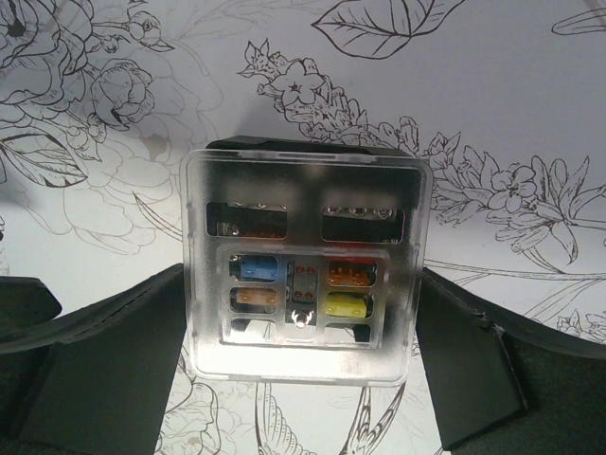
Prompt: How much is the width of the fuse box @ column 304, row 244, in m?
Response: 0.080 meters.

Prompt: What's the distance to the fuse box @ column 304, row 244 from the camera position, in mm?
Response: 126 millimeters.

